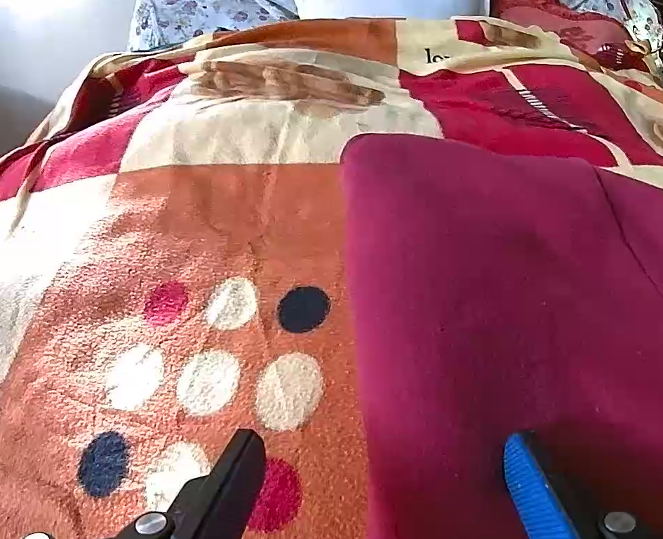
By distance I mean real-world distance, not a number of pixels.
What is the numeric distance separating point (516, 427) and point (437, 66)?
0.488 meters

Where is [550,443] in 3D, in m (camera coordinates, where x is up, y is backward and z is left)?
(-0.050, -0.107, -0.063)

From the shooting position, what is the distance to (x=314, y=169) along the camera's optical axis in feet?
0.965

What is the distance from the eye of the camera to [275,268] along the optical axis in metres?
0.253

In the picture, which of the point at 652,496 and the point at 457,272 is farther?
the point at 457,272

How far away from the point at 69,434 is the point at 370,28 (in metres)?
0.559

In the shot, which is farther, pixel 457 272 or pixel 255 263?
pixel 255 263

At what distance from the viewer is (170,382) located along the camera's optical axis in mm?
198

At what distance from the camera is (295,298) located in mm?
234

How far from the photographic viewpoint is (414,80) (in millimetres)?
466

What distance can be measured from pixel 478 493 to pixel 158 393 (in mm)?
155

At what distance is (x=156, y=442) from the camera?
6.82 inches

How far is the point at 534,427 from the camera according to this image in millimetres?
111

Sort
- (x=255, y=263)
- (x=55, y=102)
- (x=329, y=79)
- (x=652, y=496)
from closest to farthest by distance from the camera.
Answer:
1. (x=652, y=496)
2. (x=255, y=263)
3. (x=329, y=79)
4. (x=55, y=102)

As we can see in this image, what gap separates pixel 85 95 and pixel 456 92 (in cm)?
45.3

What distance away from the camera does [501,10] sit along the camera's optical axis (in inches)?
30.78

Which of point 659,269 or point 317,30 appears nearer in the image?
point 659,269

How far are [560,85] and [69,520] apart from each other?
1.828ft

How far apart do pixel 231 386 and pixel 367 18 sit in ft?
1.797

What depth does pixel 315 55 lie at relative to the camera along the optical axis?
452 mm

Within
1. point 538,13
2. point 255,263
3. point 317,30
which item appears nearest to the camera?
point 255,263

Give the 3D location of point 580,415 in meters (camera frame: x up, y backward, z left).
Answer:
(-0.044, -0.111, -0.076)

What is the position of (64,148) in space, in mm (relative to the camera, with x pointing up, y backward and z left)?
(126, -358, 267)
